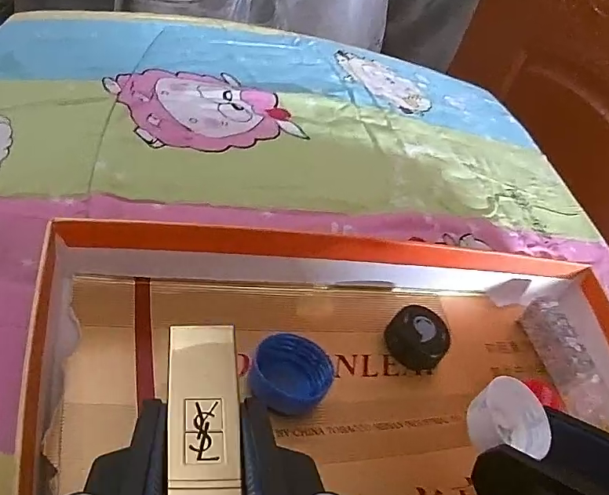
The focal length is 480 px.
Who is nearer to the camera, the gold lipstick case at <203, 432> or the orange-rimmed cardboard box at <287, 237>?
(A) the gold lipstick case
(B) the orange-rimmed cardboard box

A

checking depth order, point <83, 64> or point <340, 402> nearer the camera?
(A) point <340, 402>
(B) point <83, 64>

A

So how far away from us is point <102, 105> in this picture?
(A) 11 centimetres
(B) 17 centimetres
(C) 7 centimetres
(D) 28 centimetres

D

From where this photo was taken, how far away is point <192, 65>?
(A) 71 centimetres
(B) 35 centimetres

B

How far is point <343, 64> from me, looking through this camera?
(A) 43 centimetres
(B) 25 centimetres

A

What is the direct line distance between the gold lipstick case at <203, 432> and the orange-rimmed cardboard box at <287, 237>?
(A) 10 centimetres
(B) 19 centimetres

A

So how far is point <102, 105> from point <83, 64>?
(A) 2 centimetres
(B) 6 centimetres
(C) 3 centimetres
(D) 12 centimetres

B

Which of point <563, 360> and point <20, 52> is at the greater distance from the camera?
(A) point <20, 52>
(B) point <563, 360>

A

